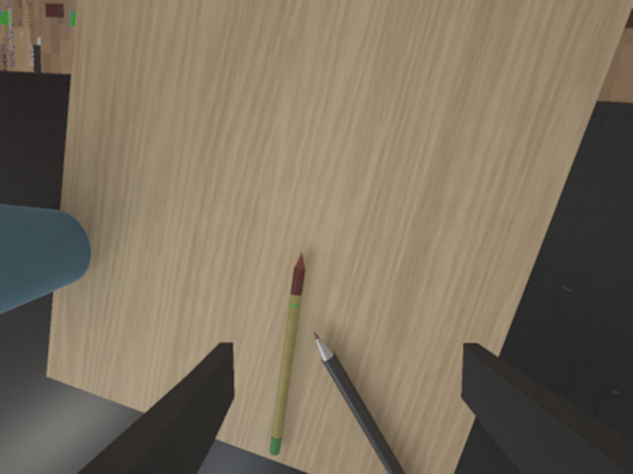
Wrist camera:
(1) is it lined up with the pen seen at (x=287, y=355) within 2 cm or not
Yes or no?
Solution: No.
(2) Lateral offset direction of the spot at (x=150, y=106) relative to the TCP: left or right?
Solution: Left.
(3) Could you estimate how far the pen seen at (x=358, y=408) is from the fingertips of the gripper, in cm?
Solution: 10.3 cm.
(4) In the direction the gripper is pointing, how far off is the spot at (x=283, y=421), in cm?
Solution: 8.7 cm.
(5) Looking at the image, is the spot at (x=283, y=421) situated on the gripper's left or right?
Solution: Left.
(6) Looking at the image, how far left or right of the fingertips is the spot at (x=590, y=358), in cm?
Solution: 14.9 cm right.
